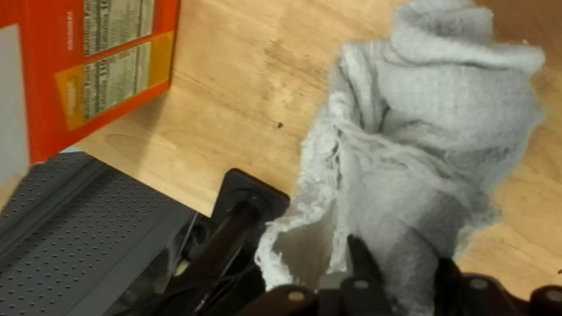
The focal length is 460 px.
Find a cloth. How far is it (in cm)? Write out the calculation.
Location: (452, 100)
Edge pixels: (314, 122), (489, 199)
Span in the image = sqrt((489 - 314)**2 + (199 - 122)**2) = 191 px
Actual span ~ 6.6 cm
Depth = focal length * actual span / span in the image = 460 * 6.6 / 191 = 15.9 cm
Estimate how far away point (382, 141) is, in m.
0.151
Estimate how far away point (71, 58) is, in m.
0.305
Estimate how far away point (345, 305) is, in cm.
11.7
